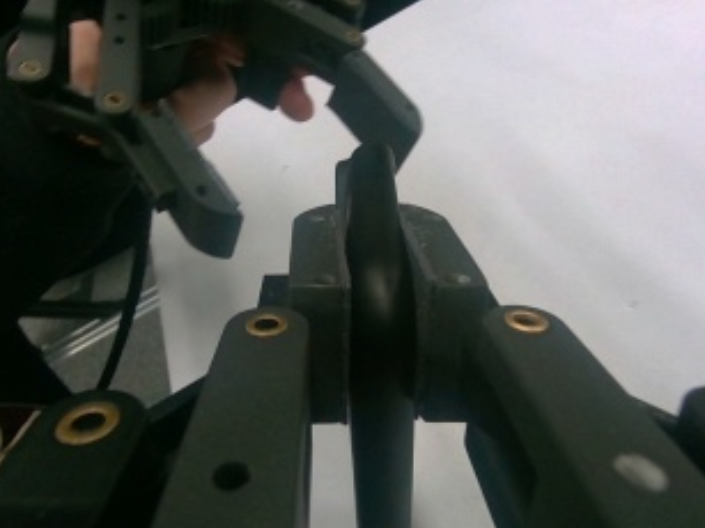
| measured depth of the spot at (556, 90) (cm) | 36.4 |
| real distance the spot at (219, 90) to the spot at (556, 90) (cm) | 26.2 |
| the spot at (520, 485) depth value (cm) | 6.2 |
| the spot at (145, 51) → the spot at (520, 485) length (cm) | 17.5 |
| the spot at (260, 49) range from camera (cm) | 18.7 |
